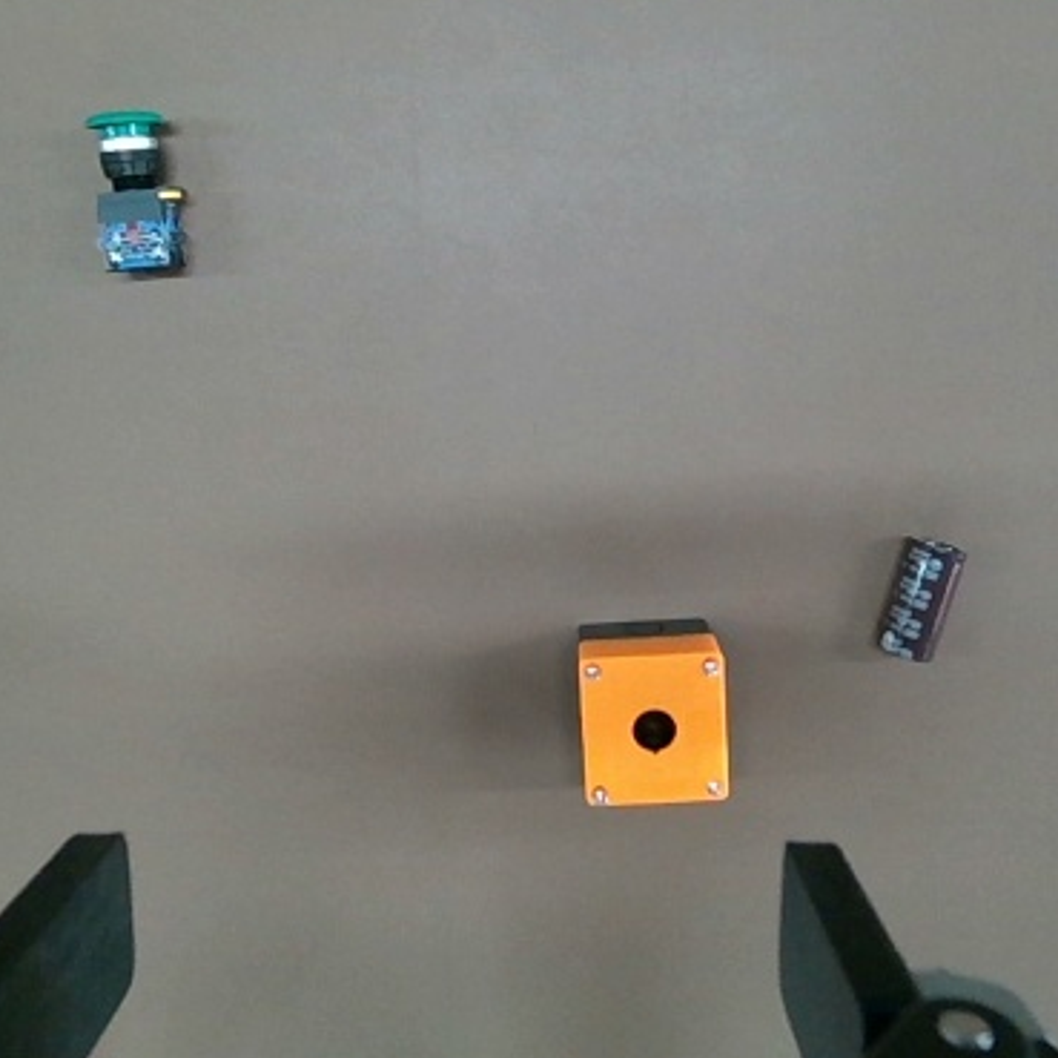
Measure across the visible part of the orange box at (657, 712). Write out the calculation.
True size: about 7.2 cm
Opposite edges: (580, 716), (723, 709)
Size in pixels = sqrt((723 - 580)^2 + (716 - 709)^2) = 143 px
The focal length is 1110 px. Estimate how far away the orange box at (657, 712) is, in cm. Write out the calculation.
Distance from the camera = focal length * true size / size in pixels = 1110 * 7.2 / 143 = 55.9 cm
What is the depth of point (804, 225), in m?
0.58
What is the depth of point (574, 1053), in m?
0.65
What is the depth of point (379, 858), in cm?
63.8
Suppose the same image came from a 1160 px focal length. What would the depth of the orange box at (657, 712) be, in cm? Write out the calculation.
Distance from the camera = focal length * true size / size in pixels = 1160 * 7.2 / 143 = 58.4 cm
